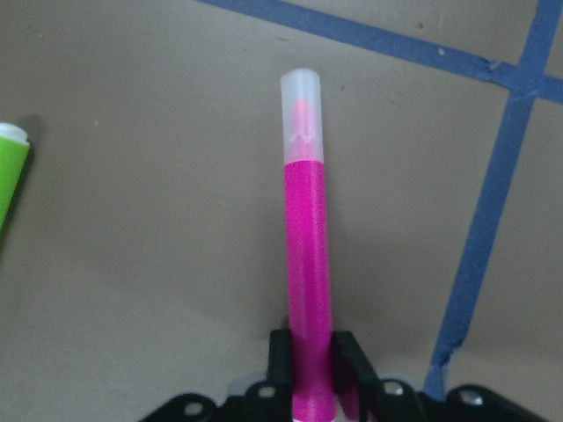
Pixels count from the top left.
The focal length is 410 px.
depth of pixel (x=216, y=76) 16.9cm.
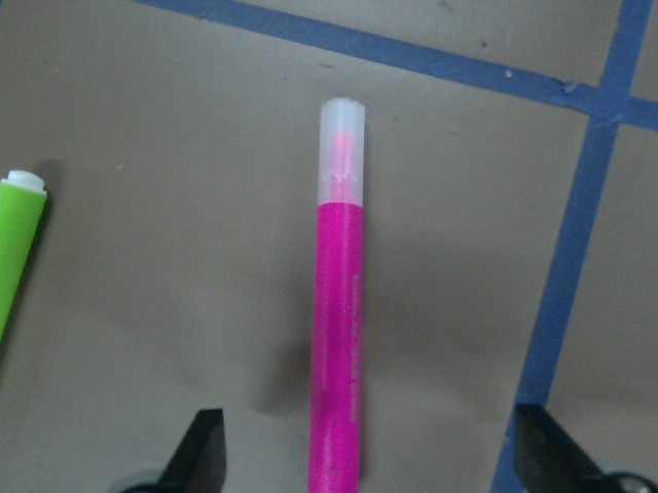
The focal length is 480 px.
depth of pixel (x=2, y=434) 17.0cm.
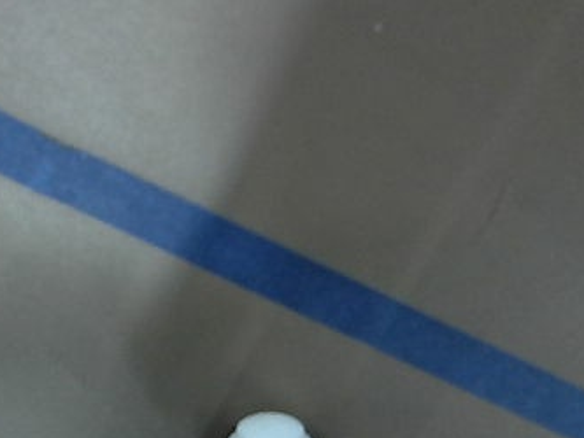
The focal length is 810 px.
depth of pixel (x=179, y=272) 13.9cm.
